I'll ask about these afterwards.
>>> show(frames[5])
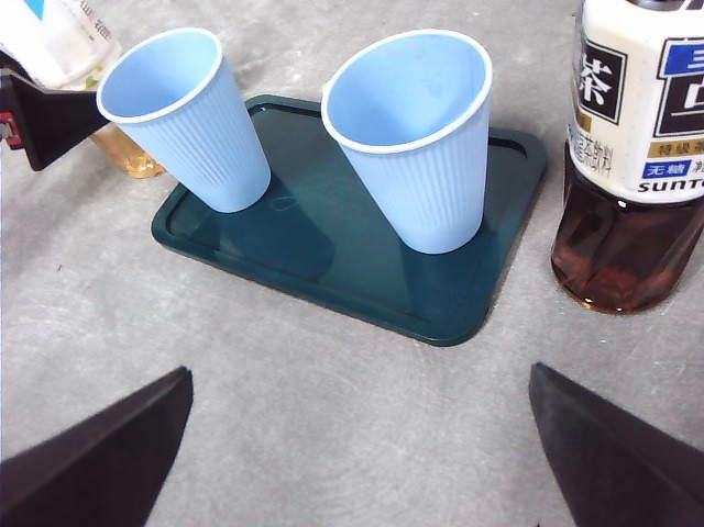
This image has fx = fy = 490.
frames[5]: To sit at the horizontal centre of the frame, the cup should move right.
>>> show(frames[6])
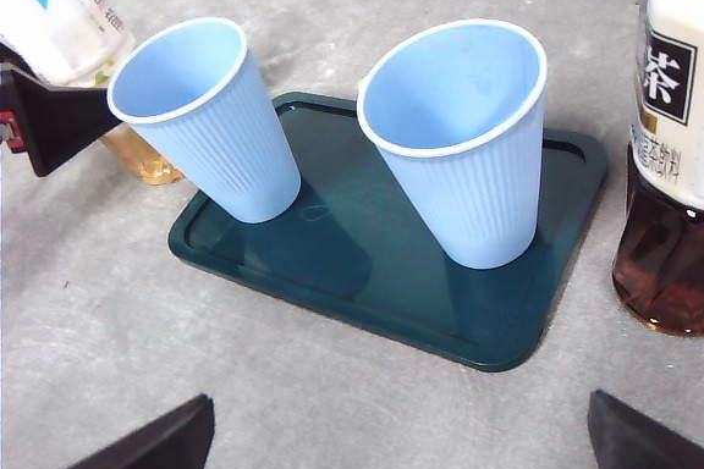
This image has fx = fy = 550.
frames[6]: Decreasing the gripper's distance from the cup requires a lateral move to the left.
